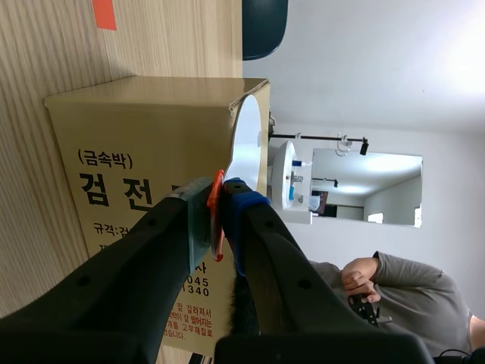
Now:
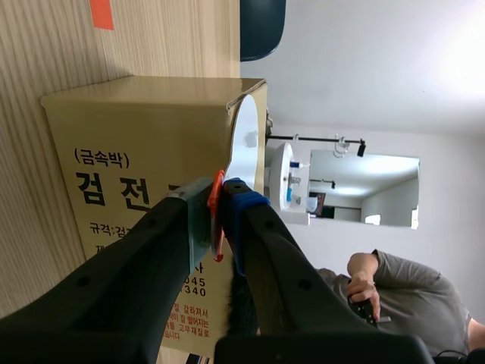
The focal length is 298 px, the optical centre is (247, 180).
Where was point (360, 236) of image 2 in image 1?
[363, 234]
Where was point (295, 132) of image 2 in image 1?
[297, 130]
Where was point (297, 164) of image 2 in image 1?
[299, 163]
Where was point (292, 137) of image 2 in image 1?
[295, 136]
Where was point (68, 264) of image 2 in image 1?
[72, 263]
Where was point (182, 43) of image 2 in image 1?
[184, 43]
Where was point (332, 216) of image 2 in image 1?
[334, 215]
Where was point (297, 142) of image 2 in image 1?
[299, 140]
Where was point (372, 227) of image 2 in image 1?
[375, 226]
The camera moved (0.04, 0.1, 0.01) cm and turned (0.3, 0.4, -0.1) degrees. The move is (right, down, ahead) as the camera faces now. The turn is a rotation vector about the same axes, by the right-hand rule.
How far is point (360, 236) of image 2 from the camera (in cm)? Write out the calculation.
Same point in image 1: (363, 234)
Lens distortion: small
With the camera's turn undone = (363, 234) rotated by (-0.3, -0.4, 0.1) degrees = (361, 236)
Disparity in x = 361 − 360 = 1 px, too small to triangulate
Depth by eye ≈ 254.2 cm
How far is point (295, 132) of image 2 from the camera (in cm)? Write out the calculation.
Same point in image 1: (297, 130)
Lens distortion: small
With the camera's turn undone = (297, 130) rotated by (-0.3, -0.4, 0.1) degrees = (295, 132)
Disparity in x = 295 − 295 = 0 px, too small to triangulate
Depth by eye ≈ 271.7 cm
